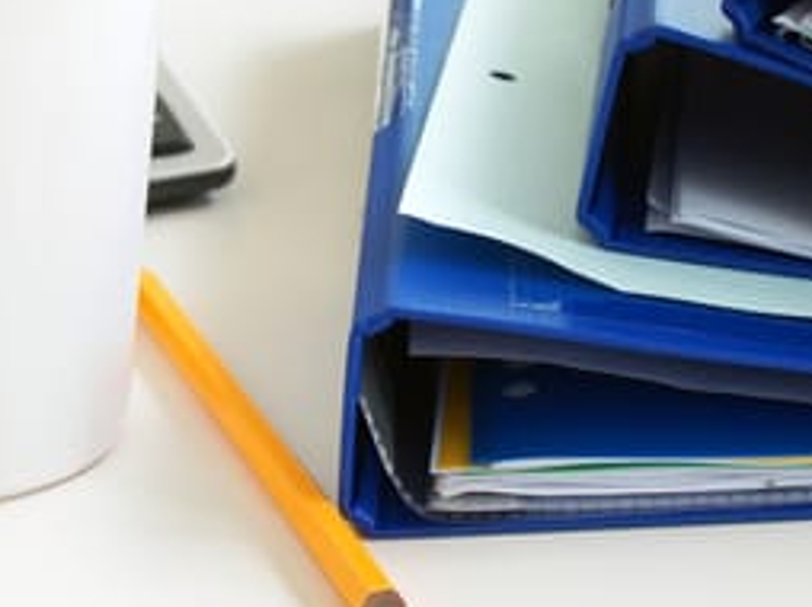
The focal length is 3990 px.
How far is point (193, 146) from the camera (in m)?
0.897
